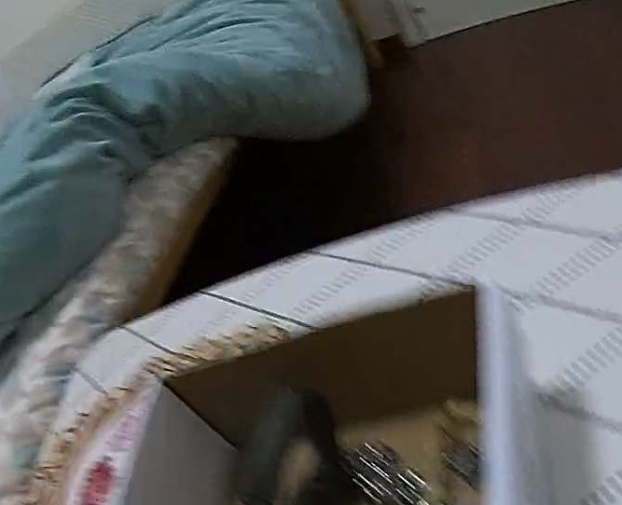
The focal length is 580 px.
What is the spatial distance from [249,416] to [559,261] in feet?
0.61

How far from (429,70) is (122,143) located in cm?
136.8

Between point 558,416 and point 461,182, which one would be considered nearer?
point 558,416

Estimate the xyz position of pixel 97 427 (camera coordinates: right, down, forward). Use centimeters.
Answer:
(-17.5, 12.4, 42.3)

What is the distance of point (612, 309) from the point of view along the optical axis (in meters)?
0.25

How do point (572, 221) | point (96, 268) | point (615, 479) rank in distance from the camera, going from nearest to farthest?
point (615, 479)
point (572, 221)
point (96, 268)

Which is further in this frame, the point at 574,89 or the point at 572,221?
the point at 574,89

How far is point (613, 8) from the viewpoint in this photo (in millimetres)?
1706

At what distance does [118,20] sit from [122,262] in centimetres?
181.1

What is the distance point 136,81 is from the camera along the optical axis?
0.77 meters

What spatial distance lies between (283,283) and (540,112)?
3.718 feet

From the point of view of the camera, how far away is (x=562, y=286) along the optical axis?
0.919 feet

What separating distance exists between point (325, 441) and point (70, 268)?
0.51 m

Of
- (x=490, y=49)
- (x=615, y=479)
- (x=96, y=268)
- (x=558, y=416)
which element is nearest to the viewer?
(x=615, y=479)

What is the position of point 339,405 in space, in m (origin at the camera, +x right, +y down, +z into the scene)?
(0.013, 0.073, 0.269)

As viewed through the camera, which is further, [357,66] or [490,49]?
[490,49]

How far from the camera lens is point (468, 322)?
8.81 inches

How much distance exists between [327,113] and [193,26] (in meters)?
0.39

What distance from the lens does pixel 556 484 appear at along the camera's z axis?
201 millimetres

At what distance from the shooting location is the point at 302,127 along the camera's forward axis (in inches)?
44.74

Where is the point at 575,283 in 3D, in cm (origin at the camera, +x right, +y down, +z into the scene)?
(13.6, 1.3, 27.6)

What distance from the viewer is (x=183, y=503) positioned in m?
0.26

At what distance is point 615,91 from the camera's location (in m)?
1.25
